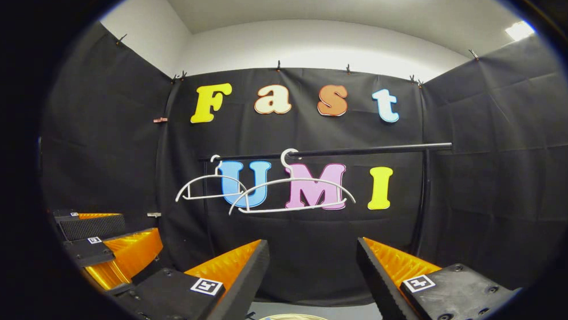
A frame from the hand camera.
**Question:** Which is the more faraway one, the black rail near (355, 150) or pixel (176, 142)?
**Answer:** pixel (176, 142)

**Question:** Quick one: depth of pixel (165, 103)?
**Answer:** 108.1 centimeters

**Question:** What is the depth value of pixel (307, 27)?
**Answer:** 146.6 centimeters

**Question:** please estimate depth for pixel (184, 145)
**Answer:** 108.6 centimeters

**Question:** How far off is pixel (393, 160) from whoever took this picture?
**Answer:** 102.8 centimeters

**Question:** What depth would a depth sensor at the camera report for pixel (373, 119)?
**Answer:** 106.0 centimeters

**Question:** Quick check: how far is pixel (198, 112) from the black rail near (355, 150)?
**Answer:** 107.3 centimeters

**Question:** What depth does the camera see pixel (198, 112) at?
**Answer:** 110.5 centimeters

